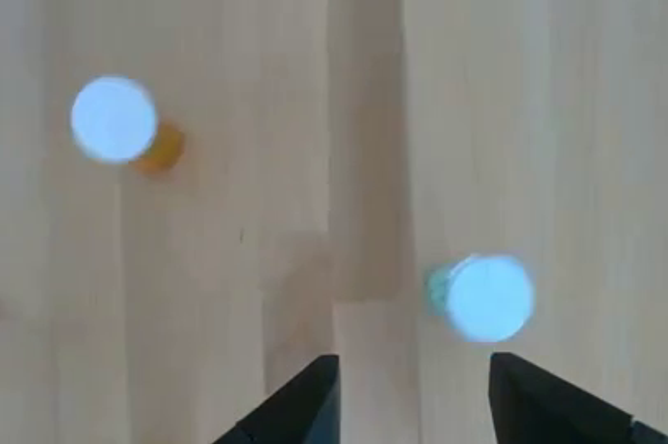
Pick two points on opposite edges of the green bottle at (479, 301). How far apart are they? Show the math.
True size ≈ 2.7 cm
Edge pixels: (479, 255), (479, 341)
Apparent size = 341 − 255 = 86 px
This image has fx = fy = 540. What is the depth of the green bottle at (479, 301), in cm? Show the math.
Depth = focal length × true size / apparent size = 540 × 2.7 / 86 = 17.0 cm
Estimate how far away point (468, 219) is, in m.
0.225
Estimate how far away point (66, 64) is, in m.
0.350
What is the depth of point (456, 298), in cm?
16.8
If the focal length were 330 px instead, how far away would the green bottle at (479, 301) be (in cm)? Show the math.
Depth = focal length × true size / apparent size = 330 × 2.7 / 86 = 10.4 cm
